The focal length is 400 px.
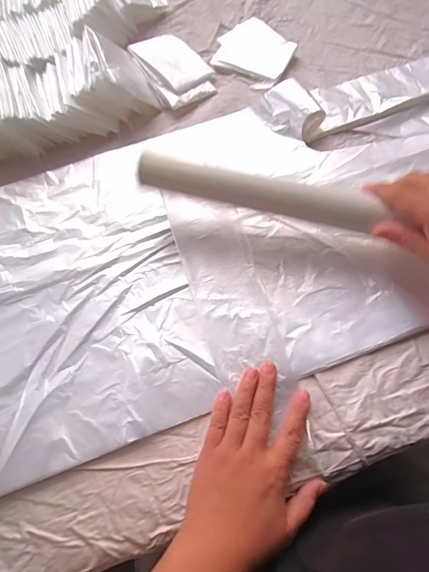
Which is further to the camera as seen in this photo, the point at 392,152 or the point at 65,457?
the point at 392,152

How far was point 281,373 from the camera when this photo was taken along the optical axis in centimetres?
35.3

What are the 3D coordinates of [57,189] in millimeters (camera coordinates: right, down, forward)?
(-174, -107, 443)

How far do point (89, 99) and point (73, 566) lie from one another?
1.479 feet

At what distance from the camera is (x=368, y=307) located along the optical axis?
0.371 m

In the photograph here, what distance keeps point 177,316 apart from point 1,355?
16.5 cm

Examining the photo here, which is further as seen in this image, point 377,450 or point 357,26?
point 357,26

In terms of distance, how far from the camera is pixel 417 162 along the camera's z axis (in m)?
0.430

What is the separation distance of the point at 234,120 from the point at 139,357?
0.294m

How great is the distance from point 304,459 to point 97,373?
0.193 meters

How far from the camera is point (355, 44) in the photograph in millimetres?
520

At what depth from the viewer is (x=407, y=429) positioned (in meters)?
0.338

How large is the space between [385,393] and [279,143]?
0.284m

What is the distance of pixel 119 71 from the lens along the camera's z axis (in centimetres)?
45.1

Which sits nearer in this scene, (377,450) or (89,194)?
(377,450)

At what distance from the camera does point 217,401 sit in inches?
13.56

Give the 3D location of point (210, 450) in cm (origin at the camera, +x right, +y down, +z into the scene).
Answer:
(-0.3, 13.2, 32.3)

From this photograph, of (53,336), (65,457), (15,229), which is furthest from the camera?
(15,229)

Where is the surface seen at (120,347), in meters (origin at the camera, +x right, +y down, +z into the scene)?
(-0.087, 0.057, 0.370)

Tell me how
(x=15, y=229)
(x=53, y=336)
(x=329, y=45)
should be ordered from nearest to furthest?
(x=53, y=336)
(x=15, y=229)
(x=329, y=45)

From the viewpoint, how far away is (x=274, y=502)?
0.299 m

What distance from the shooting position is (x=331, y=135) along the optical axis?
0.455 metres

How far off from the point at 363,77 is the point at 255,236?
0.253 meters
